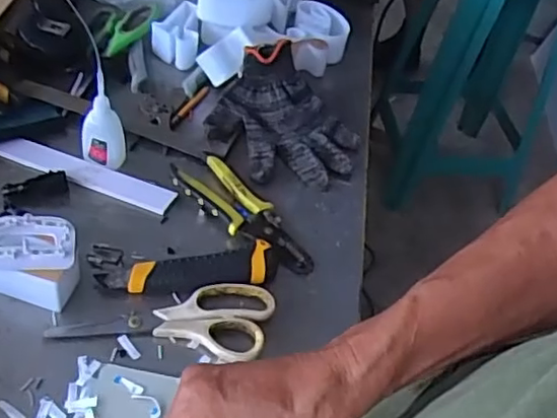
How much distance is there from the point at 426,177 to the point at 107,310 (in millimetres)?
1368

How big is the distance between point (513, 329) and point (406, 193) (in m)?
1.43

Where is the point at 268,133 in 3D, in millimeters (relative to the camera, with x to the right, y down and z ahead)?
(-12, -86, 730)

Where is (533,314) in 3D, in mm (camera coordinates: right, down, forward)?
(141, 58, 365)

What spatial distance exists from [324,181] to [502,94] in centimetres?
156.0

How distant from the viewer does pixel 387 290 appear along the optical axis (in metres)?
1.60

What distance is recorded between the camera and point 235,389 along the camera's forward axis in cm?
32.2

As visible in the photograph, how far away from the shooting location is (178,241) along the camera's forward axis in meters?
0.61

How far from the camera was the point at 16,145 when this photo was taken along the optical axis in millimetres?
654

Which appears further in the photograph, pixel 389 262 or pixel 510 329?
pixel 389 262

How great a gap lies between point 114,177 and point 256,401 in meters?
0.39

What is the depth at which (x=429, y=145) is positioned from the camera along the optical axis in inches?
70.53

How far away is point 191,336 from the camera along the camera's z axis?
1.740 feet

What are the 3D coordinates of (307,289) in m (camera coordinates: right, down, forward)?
(0.027, 0.074, 0.592)

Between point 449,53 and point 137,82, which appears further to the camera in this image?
point 449,53

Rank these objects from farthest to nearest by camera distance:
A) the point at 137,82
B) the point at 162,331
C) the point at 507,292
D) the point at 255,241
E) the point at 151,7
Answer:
the point at 151,7, the point at 137,82, the point at 255,241, the point at 162,331, the point at 507,292

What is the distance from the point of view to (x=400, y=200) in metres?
1.76

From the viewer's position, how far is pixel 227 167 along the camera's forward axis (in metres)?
0.67

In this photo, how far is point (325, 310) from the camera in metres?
0.57

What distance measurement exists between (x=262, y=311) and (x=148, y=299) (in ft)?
0.33

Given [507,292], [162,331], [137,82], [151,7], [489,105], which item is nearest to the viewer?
[507,292]

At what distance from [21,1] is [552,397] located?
0.76 m

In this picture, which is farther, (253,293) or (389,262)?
(389,262)
